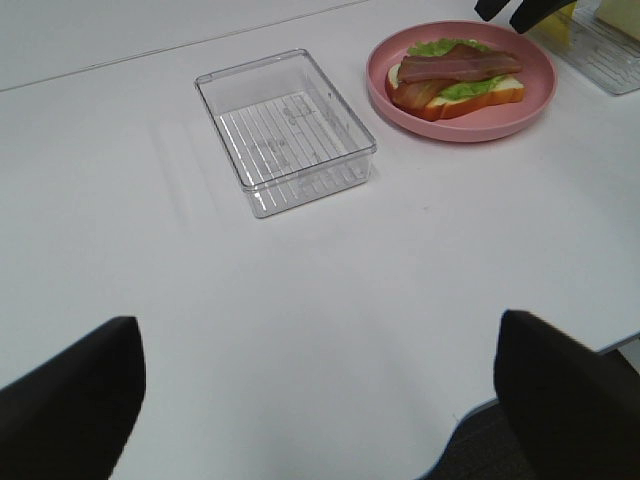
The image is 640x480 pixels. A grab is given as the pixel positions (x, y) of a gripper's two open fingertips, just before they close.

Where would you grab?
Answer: [[314, 122], [360, 112]]

